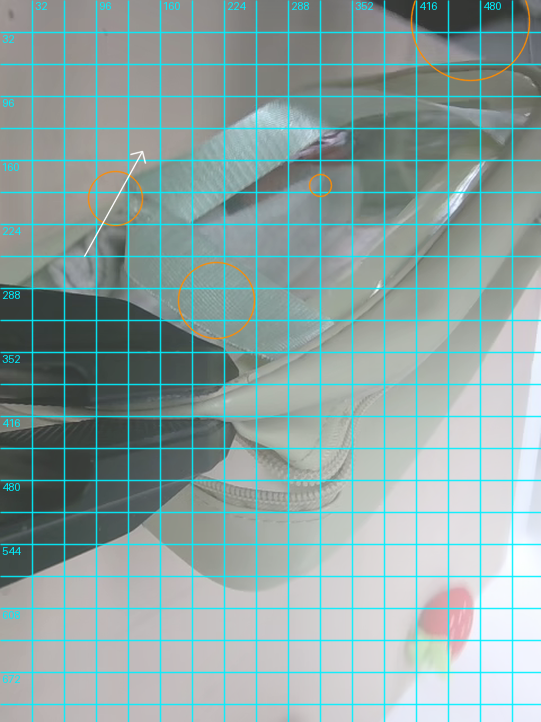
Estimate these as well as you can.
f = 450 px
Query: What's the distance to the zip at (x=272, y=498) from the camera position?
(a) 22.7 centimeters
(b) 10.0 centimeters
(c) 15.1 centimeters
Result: b
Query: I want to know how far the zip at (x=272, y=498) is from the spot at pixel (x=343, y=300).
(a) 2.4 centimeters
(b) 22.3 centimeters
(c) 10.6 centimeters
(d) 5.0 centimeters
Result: d
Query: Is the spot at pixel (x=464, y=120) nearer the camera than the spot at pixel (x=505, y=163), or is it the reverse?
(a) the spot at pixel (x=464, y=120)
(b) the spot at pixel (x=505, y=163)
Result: b
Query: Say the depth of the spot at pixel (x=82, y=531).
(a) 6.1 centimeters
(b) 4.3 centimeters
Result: a
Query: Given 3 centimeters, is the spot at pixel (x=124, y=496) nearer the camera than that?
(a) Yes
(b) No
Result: b
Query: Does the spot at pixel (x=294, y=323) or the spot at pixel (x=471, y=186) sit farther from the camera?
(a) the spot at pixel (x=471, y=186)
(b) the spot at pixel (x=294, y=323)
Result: a
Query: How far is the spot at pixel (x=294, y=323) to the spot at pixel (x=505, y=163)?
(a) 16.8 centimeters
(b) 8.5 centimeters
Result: b
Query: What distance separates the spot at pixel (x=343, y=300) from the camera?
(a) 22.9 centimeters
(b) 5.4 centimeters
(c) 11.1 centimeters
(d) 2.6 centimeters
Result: c
